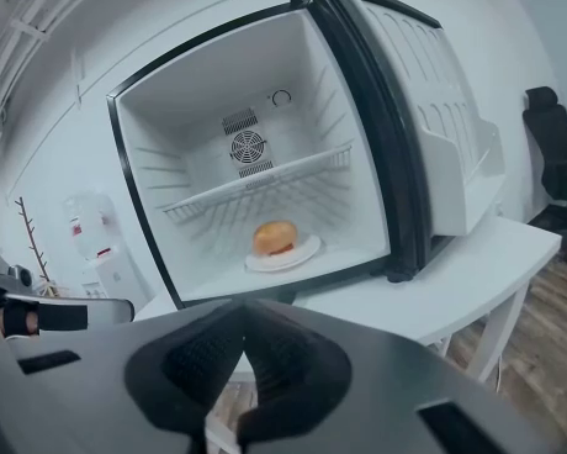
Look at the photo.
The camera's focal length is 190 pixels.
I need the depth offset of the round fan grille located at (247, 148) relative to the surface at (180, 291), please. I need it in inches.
4.7 inches
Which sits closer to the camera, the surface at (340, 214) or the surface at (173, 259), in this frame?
The surface at (173, 259)
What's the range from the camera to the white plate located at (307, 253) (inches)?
13.8 inches
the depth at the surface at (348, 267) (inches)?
11.7 inches
